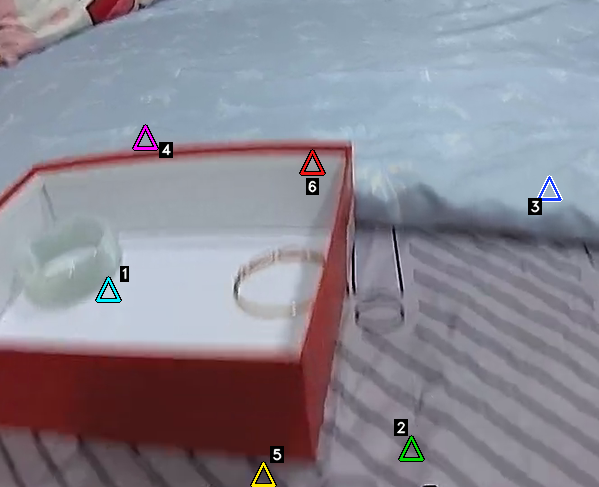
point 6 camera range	35 centimetres.
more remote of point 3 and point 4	Point 4.
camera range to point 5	22 centimetres.
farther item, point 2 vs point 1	Point 1.
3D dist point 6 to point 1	15 centimetres.
